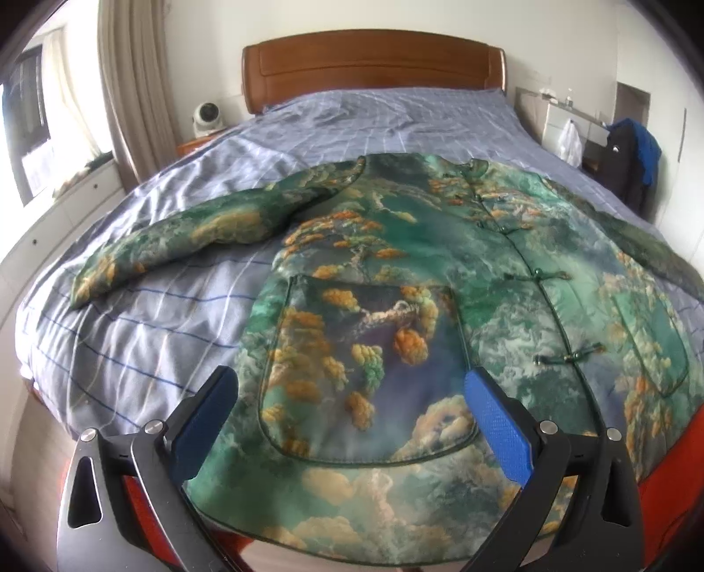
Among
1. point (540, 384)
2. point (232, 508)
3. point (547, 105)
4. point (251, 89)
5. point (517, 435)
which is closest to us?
point (517, 435)

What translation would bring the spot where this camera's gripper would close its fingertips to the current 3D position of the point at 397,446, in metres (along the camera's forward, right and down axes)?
(0.017, 0.029, 0.059)

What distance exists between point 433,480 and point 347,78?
2.007m

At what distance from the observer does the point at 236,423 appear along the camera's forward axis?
15.2 centimetres

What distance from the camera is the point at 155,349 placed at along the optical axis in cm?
22.5

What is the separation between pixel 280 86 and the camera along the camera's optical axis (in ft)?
4.766

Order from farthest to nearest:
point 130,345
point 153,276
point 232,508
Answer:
point 153,276 > point 130,345 > point 232,508

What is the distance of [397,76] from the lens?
4.560 feet

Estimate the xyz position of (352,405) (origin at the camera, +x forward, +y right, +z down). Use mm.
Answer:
(169, 1, 73)

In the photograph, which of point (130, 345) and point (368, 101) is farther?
point (368, 101)

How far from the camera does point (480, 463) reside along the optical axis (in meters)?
0.132

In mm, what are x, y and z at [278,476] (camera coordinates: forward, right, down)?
(135, -44, 112)

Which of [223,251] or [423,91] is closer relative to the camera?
[223,251]

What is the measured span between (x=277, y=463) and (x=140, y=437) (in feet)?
0.347

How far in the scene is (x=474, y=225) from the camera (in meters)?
0.321

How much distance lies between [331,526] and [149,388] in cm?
20.6

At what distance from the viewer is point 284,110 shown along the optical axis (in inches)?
51.94

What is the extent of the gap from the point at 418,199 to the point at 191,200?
440 millimetres

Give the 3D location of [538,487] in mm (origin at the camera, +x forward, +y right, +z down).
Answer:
(41, 46, 47)

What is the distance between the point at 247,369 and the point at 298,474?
0.082m

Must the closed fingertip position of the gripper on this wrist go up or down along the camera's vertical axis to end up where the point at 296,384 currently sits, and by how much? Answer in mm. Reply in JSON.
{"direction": "down", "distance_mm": 26}

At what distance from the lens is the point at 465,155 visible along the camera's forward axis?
65.5 centimetres

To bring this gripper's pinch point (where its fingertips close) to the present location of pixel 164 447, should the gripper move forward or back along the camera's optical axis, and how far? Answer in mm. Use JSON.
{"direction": "back", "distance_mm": 73}

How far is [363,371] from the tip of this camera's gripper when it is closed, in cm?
6.0

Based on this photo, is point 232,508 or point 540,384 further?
point 540,384

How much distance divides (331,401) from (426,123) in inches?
49.79

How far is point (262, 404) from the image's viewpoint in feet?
0.532
